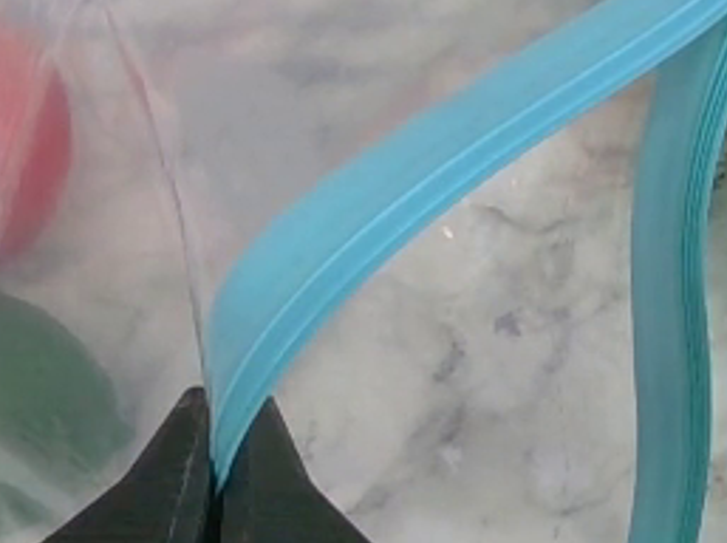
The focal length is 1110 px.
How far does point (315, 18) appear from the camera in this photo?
1.185 feet

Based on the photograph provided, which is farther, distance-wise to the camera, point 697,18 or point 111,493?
point 697,18

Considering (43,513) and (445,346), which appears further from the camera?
(445,346)

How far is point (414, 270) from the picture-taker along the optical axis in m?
0.359

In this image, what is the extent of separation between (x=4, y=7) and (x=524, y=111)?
0.241 meters

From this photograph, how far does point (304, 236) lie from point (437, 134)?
0.020 meters

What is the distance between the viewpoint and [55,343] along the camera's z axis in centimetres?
31.9

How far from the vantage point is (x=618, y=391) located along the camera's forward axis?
365 mm

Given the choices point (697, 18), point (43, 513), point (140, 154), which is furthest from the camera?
point (140, 154)

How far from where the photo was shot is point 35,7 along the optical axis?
0.332 m

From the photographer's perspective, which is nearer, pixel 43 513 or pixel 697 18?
pixel 697 18

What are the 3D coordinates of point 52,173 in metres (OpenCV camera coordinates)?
(-0.091, -0.028, 0.317)

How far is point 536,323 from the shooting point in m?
0.363

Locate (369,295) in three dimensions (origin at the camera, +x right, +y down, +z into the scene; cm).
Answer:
(0.1, 0.8, 35.5)

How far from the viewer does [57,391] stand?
0.317 meters

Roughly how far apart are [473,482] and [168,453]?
0.815 ft

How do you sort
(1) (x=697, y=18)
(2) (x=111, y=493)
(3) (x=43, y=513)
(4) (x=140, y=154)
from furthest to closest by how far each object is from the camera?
(4) (x=140, y=154) > (3) (x=43, y=513) > (1) (x=697, y=18) > (2) (x=111, y=493)

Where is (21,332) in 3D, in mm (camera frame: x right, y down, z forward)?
(-100, 18, 316)

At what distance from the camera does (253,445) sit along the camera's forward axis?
0.389 ft

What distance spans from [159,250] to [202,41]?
70 millimetres

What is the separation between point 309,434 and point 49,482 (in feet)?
0.266

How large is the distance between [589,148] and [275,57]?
10.8 centimetres

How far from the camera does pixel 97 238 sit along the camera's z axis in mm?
330
